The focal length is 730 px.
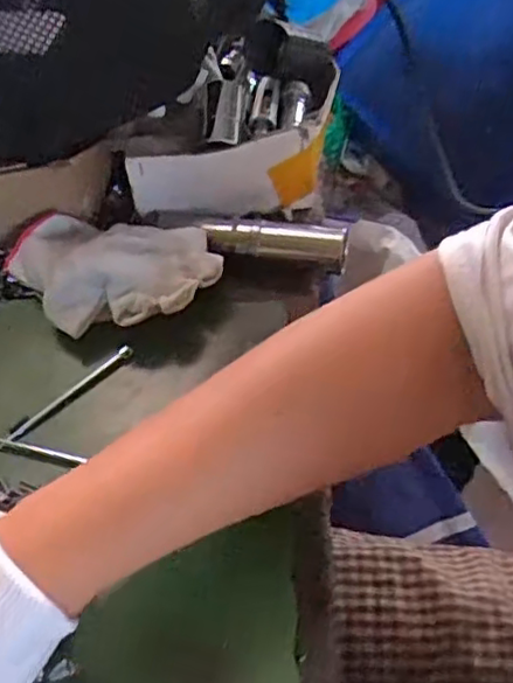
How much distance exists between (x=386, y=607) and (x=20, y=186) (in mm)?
344

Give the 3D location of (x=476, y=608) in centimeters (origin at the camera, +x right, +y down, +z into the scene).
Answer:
(13.4, 16.3, 44.3)

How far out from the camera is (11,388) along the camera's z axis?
0.408 m

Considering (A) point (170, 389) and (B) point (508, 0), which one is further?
(B) point (508, 0)

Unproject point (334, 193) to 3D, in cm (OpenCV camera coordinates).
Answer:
(10.7, -20.3, 99.1)

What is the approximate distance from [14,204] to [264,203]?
16.1cm

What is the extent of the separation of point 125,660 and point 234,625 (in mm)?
50

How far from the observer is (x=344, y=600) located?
17.81 inches

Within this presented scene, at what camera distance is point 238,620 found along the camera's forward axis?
0.326 metres

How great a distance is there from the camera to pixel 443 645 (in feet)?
1.418

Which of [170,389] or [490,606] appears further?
[490,606]

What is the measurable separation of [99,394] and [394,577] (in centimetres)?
22.1

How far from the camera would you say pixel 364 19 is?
909 mm

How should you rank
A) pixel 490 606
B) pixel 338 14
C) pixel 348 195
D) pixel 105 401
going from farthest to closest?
1. pixel 348 195
2. pixel 338 14
3. pixel 490 606
4. pixel 105 401

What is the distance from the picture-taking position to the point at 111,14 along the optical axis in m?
0.451

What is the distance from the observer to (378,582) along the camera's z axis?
0.461m

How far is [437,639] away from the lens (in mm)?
435

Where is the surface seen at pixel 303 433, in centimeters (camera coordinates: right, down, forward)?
(1.9, 3.8, 29.8)

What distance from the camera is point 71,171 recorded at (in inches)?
17.40

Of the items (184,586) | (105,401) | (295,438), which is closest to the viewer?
(295,438)

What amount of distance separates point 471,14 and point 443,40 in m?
0.048

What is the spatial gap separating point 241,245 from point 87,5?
0.175m

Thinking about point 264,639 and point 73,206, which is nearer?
point 264,639
